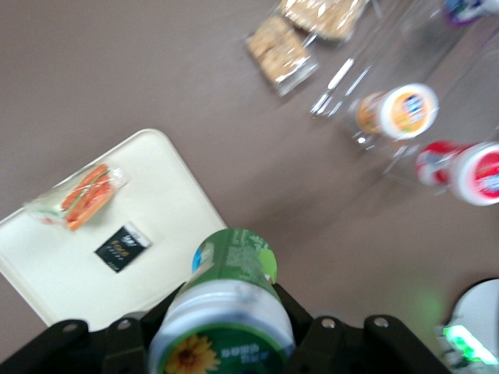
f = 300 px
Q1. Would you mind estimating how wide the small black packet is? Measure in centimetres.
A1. 5.2

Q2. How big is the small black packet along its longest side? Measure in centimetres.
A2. 7.5

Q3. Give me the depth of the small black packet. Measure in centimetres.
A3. 49.3

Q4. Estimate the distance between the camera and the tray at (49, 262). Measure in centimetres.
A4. 52.4

